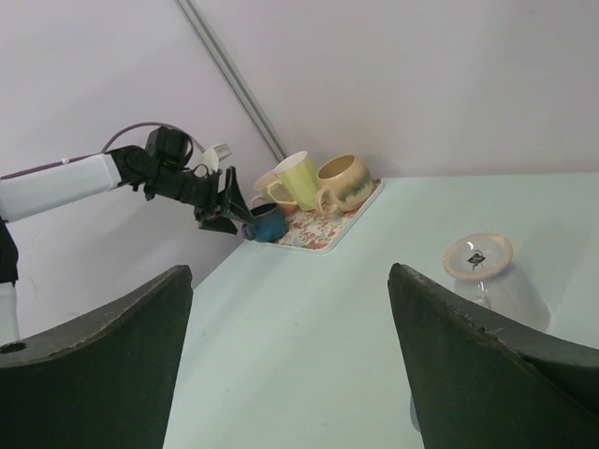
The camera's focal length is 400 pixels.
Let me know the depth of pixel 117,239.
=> 85.1 centimeters
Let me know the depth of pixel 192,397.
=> 60.1 centimeters
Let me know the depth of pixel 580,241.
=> 46.5 centimeters
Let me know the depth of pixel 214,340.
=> 68.9 centimeters
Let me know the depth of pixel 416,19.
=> 57.0 centimeters
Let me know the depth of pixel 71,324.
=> 9.0 centimeters
